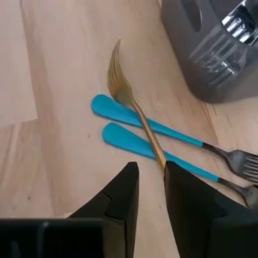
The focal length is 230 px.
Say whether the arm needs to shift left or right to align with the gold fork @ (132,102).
left

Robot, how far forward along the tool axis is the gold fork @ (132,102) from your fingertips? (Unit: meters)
0.101

